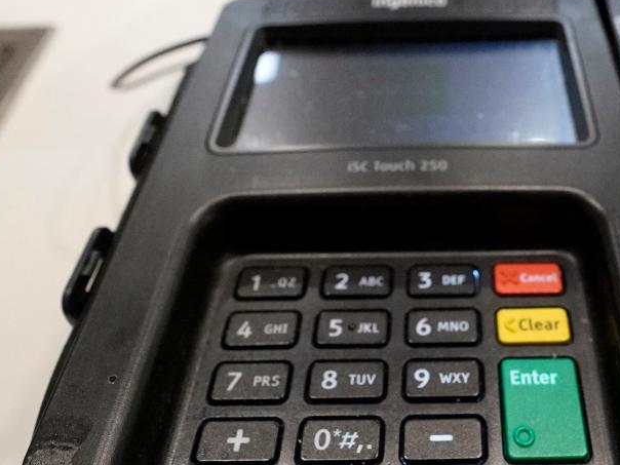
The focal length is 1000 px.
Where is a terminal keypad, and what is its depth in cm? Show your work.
Location: (389, 373)
Opposite edges: (189, 386), (593, 355)
Apparent span = √((593 − 189)² + (386 − 355)²) = 405 px
Physical span ≈ 10.0 cm
Depth = focal length × physical span ÷ apparent span = 1000 × 10.0 ÷ 405 = 24.7 cm
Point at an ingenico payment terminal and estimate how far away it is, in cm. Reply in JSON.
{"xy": [418, 304], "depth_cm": 26.0}
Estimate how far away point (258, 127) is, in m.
0.30
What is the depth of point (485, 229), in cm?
27.9
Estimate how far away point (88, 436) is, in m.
0.22
